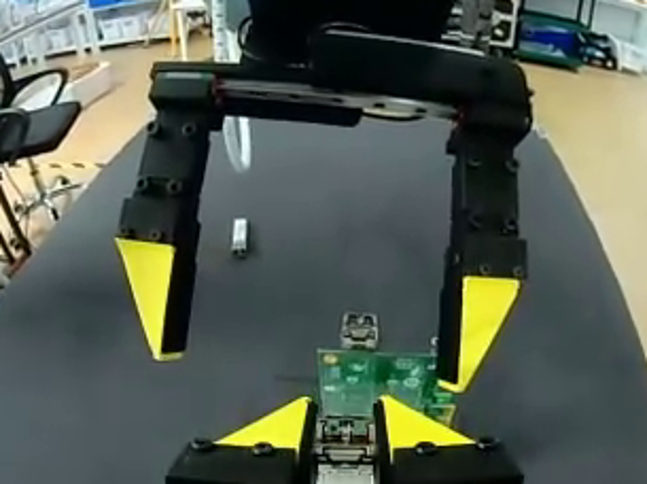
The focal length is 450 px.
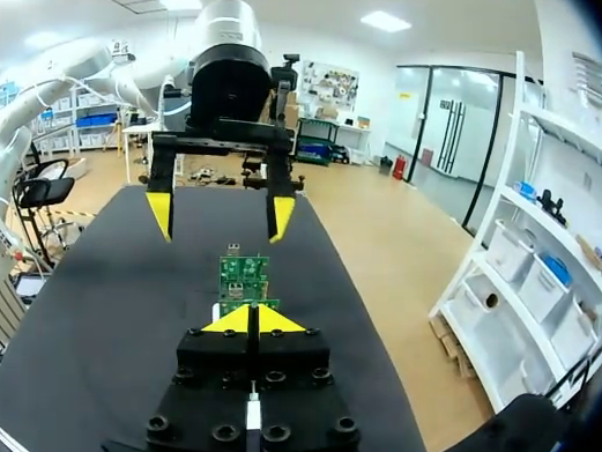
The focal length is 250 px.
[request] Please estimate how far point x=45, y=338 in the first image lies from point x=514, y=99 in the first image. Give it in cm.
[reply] Approximately 45.1 cm.
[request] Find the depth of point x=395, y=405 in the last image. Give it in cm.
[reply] About 27.9 cm.
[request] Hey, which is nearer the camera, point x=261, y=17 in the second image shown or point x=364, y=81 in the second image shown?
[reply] Point x=261, y=17 in the second image shown is in front.
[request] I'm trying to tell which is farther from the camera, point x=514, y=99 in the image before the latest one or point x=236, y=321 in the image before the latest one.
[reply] Point x=236, y=321 in the image before the latest one is the more distant one.
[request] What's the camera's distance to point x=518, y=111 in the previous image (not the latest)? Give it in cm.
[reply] It's roughly 13.9 cm from the lens.
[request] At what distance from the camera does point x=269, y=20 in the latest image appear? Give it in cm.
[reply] I'd estimate 304.7 cm.
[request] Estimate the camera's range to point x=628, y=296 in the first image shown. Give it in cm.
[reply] I'd say 130.4 cm.
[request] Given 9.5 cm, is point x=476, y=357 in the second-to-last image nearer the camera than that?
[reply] No
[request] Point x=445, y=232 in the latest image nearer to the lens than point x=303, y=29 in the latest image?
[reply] Yes
